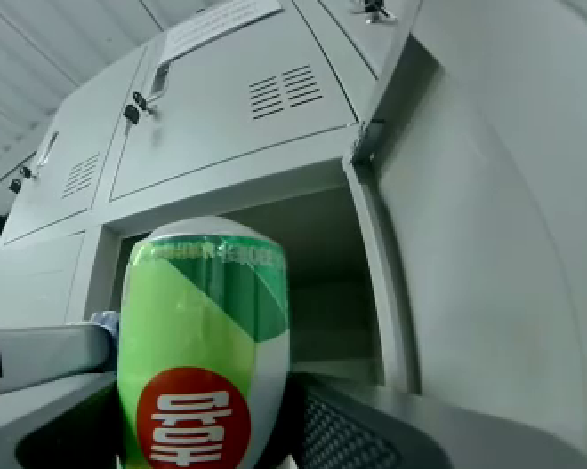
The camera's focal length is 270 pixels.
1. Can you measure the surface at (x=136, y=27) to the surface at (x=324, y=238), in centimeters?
169
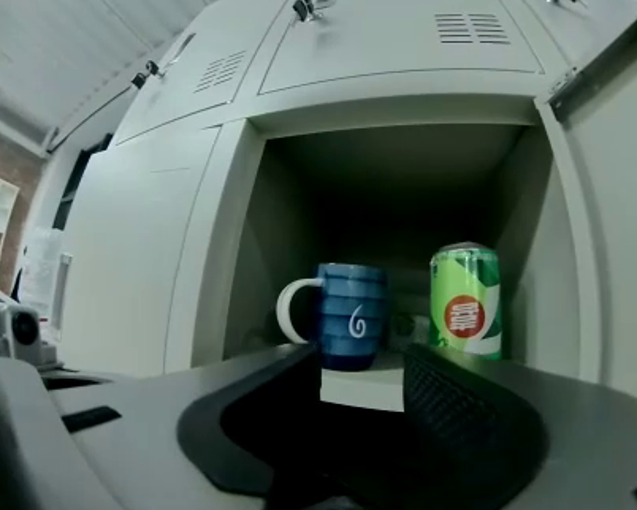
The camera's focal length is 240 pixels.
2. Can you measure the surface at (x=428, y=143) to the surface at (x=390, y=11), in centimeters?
16
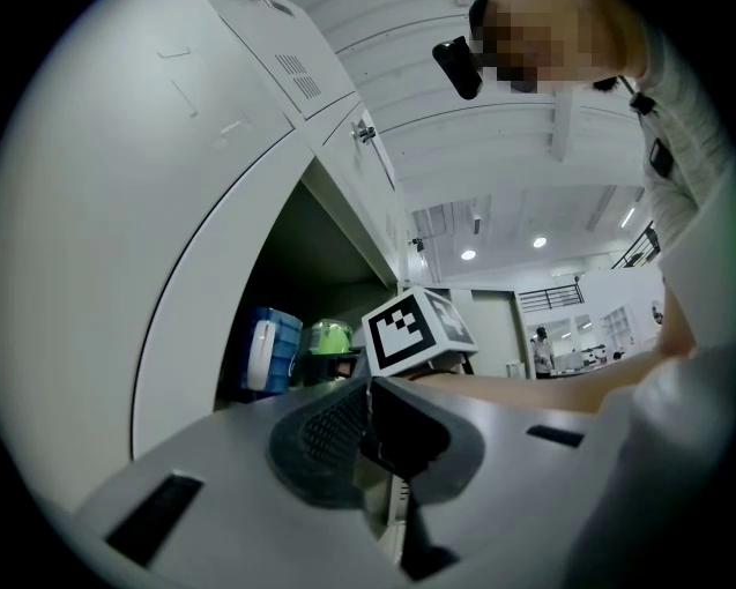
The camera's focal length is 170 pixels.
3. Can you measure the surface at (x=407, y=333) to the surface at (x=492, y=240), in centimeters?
531
